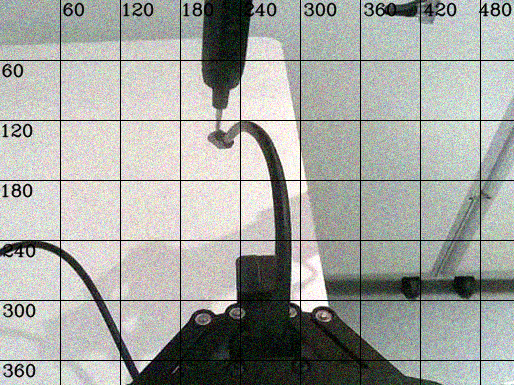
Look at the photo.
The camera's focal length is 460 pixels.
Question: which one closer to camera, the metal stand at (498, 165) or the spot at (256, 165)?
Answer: Between the metal stand at (498, 165) and the spot at (256, 165), the one closer to the camera is the spot at (256, 165).

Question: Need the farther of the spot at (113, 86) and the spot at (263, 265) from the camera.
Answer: Of the spot at (113, 86) and the spot at (263, 265), the one with the larger depth is the spot at (113, 86).

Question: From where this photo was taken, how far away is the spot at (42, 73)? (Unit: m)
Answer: The distance between the lens and the spot at (42, 73) is 0.608m.

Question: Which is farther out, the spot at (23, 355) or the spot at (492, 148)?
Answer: Of the pair the spot at (23, 355) and the spot at (492, 148), the one farther out is the spot at (492, 148).

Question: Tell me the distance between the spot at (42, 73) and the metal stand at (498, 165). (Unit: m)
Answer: The straight-line distance between the spot at (42, 73) and the metal stand at (498, 165) is 0.902m.

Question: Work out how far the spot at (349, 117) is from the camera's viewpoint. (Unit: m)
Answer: The distance between the camera and the spot at (349, 117) comes out to 0.896m.

